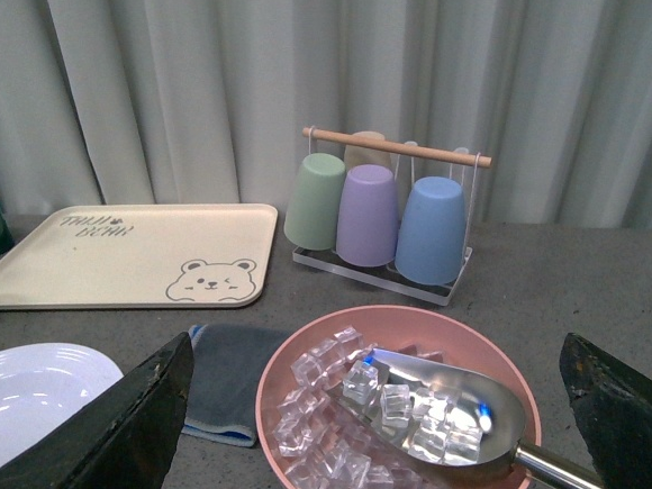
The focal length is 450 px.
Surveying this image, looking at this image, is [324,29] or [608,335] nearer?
[608,335]

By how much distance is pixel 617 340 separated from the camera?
0.506m

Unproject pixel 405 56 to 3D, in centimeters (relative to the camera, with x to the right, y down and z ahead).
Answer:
(11.3, -26.8, 63.4)

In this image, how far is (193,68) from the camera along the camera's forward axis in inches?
25.16

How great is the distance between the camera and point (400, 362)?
0.361 m

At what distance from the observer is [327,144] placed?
63.0 cm

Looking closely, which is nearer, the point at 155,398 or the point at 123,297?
the point at 155,398

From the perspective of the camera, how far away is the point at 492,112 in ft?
2.233

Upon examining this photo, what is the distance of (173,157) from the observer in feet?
2.344

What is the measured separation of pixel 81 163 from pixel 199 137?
0.212 m

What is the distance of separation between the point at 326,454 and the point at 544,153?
58.7cm

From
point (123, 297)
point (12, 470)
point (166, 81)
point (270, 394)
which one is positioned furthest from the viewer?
point (166, 81)

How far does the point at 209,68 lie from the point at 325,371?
0.481 meters

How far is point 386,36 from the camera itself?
0.628 meters

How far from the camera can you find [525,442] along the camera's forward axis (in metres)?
0.266

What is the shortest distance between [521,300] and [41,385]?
55.1 cm

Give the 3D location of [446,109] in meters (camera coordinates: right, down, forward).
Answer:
(0.189, -0.211, 0.697)

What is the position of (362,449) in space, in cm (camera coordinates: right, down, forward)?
(2.7, 15.2, 33.1)

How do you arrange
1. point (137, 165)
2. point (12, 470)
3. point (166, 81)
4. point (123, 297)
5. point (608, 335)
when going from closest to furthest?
1. point (12, 470)
2. point (608, 335)
3. point (123, 297)
4. point (166, 81)
5. point (137, 165)

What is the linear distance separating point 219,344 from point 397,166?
310 mm

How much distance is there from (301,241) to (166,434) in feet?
1.638

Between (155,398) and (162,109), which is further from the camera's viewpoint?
(162,109)

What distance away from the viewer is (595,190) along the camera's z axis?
0.735m
